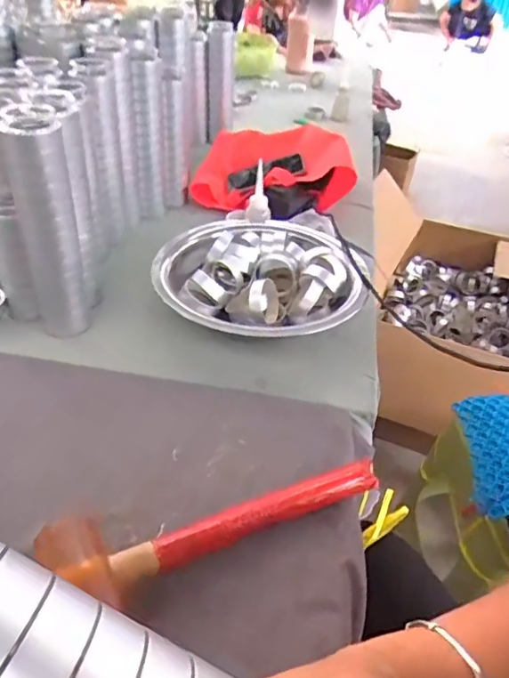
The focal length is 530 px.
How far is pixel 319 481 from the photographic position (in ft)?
1.72

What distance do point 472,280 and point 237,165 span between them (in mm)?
848

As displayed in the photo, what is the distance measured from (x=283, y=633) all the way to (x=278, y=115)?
1301mm

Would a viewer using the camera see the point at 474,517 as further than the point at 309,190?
No

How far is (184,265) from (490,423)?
56.8 centimetres

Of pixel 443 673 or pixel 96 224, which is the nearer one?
pixel 443 673

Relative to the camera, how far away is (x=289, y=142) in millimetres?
1094

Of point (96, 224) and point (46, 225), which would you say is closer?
point (46, 225)

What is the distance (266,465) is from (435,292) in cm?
116.7

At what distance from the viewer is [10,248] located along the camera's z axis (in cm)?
65.4

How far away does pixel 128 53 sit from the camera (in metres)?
0.77

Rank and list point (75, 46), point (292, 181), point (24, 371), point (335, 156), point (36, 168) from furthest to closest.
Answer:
1. point (335, 156)
2. point (292, 181)
3. point (75, 46)
4. point (24, 371)
5. point (36, 168)

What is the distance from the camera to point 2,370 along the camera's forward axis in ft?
2.05

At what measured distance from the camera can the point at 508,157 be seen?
249.8 centimetres

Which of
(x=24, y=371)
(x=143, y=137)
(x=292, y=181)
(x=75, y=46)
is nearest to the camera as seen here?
(x=24, y=371)

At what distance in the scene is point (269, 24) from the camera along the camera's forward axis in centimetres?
202.7

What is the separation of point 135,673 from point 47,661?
3.0 centimetres

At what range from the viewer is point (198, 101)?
3.725 feet

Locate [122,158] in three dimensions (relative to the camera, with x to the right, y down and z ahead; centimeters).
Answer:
(-21.1, -28.8, 84.0)

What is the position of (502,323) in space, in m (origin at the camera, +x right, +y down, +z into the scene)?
(0.710, -0.045, 1.506)

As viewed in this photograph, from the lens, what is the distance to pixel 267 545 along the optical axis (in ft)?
1.55

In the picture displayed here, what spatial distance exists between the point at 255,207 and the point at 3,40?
1.838ft

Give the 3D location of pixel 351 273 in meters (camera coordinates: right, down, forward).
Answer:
(0.139, -0.094, 0.752)
